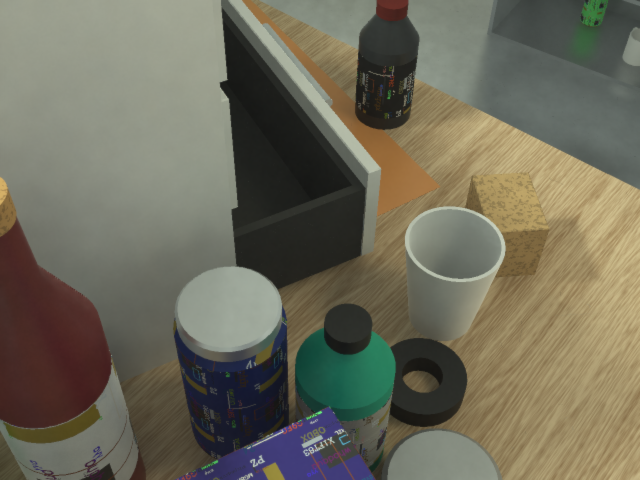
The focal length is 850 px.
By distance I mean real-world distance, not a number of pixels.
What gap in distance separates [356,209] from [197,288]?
19.6cm

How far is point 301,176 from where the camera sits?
797mm

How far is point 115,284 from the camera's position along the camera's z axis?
0.60 metres

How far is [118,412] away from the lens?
53.3cm

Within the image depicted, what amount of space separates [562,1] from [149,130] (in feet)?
8.04

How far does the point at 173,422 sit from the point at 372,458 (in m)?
0.16

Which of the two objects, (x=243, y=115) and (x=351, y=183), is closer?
(x=351, y=183)

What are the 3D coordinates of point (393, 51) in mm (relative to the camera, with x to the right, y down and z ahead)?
(70, -179, 811)

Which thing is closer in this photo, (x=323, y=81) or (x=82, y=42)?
(x=82, y=42)

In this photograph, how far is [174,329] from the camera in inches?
21.82

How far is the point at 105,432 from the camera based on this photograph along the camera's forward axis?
52.3 cm

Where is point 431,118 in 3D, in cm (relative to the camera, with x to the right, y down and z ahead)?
(11.7, -12.8, 89.6)

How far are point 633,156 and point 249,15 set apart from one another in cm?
168.9

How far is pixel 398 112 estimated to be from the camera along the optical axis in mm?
869

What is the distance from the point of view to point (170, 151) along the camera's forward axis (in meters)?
0.54

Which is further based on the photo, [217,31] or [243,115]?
[243,115]

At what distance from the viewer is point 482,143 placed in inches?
34.32
